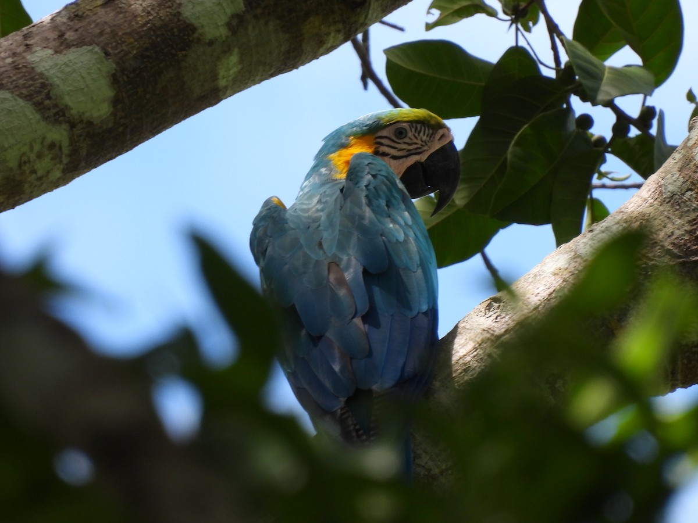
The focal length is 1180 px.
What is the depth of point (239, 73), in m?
0.993
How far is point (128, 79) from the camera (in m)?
0.933
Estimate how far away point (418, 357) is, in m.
0.936
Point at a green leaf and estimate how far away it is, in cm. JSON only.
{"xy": [502, 126], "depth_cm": 118.6}
